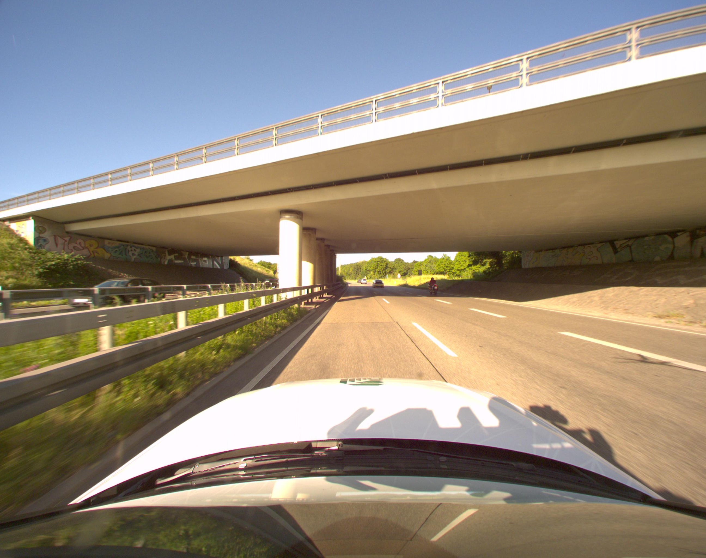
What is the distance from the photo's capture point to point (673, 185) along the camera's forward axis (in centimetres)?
982

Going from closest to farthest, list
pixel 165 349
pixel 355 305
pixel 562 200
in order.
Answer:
1. pixel 165 349
2. pixel 562 200
3. pixel 355 305

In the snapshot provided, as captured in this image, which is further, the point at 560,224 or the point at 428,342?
the point at 560,224

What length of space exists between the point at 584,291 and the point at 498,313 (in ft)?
31.5

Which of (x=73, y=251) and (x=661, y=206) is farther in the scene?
(x=73, y=251)

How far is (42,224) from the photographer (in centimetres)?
2290

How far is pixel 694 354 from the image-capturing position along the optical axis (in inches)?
195

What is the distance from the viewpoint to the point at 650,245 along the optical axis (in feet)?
63.3

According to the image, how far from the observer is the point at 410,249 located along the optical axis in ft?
111

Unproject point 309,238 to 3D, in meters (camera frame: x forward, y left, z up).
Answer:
(20.11, 3.72, 2.92)

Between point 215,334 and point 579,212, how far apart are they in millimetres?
17435

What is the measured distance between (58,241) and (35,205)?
159 inches

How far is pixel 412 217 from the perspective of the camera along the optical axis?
15927mm

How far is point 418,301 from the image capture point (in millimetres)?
18195

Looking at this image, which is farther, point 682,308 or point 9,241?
point 9,241

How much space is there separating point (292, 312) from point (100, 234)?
91.3ft

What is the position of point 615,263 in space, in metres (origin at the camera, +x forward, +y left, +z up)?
(20.87, -20.36, 1.11)

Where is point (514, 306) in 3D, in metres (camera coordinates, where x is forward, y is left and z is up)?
(13.76, -8.16, -1.50)

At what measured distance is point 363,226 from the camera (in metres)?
18.8

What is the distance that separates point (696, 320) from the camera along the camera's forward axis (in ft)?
32.3

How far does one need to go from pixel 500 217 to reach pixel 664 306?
7957 millimetres

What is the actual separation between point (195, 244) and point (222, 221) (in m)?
18.0

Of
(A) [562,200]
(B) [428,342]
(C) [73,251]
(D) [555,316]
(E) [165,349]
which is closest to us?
(E) [165,349]
